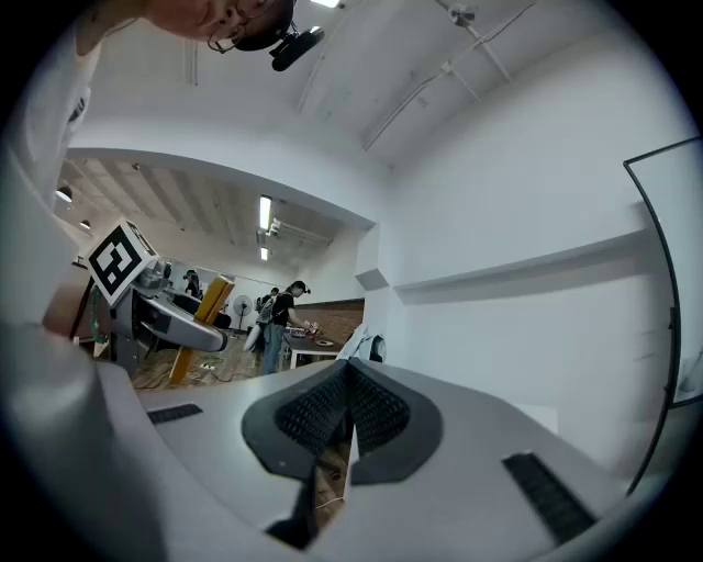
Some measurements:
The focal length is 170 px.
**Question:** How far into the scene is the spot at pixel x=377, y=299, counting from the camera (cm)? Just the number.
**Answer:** 161.5

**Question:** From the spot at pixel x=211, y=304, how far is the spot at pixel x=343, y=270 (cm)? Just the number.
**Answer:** 256.9

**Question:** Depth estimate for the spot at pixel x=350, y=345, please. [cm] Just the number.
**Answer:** 114.7

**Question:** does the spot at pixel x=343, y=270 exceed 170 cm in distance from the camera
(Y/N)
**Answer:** Y

